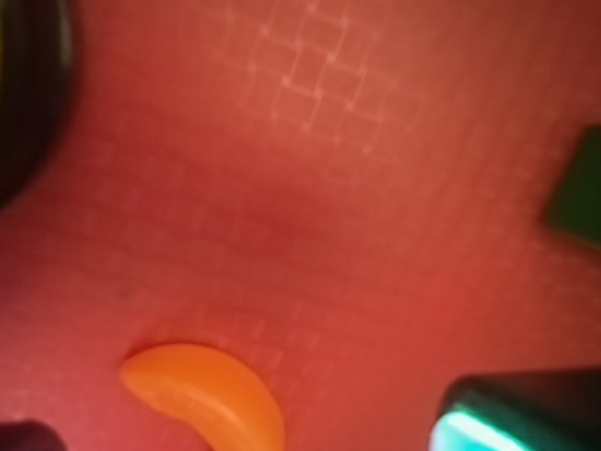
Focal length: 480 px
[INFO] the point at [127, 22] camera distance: 11.6cm
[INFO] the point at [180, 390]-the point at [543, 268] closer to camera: The point at [180, 390]
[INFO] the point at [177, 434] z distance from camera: 14.6cm
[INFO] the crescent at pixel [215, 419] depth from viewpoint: 13.0cm
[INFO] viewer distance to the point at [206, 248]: 13.4cm
